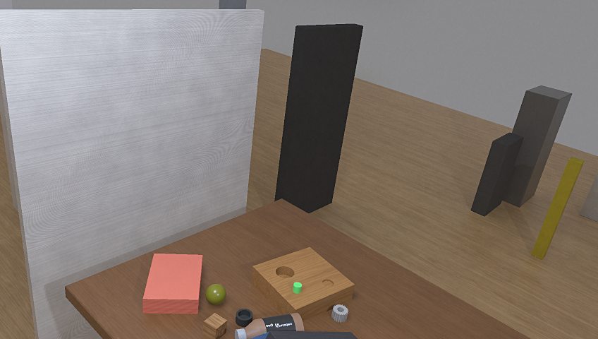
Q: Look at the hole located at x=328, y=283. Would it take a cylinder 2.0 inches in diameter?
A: No.
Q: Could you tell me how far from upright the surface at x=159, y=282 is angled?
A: 90°.
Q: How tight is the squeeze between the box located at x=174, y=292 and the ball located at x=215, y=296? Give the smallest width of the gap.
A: 0.4 inches.
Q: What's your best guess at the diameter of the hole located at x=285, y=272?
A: 1.5 inches.
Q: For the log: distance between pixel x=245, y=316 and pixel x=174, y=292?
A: 5.5 inches.
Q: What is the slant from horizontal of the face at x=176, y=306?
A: 90°.
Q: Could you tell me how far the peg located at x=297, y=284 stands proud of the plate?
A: 0.6 inches.
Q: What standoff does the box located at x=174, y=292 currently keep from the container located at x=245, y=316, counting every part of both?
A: 2.8 inches.
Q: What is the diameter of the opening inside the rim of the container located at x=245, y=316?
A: 0.9 inches.
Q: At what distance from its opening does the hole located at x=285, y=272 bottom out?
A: 0.8 inches.
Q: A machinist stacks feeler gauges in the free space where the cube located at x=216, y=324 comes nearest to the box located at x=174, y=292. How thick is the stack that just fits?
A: 1.6 inches.
